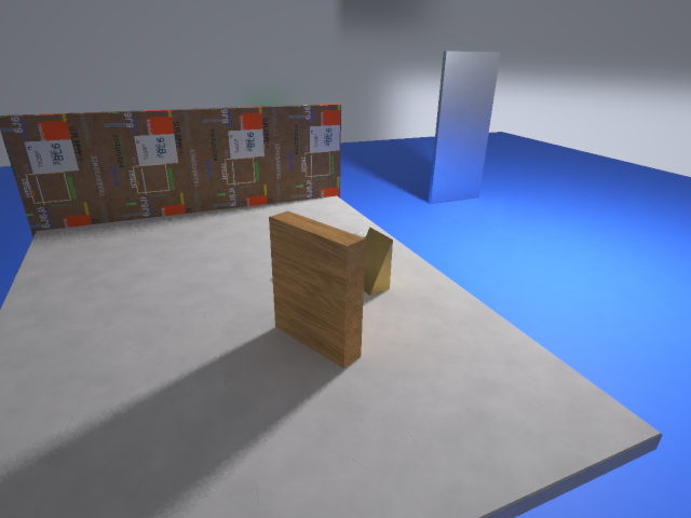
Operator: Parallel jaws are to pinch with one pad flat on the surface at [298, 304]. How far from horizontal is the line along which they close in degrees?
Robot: approx. 0°
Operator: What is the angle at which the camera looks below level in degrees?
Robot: approx. 26°
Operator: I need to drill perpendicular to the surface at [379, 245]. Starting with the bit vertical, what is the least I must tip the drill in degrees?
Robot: approx. 66°
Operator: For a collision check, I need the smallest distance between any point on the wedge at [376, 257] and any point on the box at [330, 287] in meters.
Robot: approx. 0.160 metres
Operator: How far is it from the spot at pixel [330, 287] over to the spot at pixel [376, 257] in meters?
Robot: approx. 0.263 metres
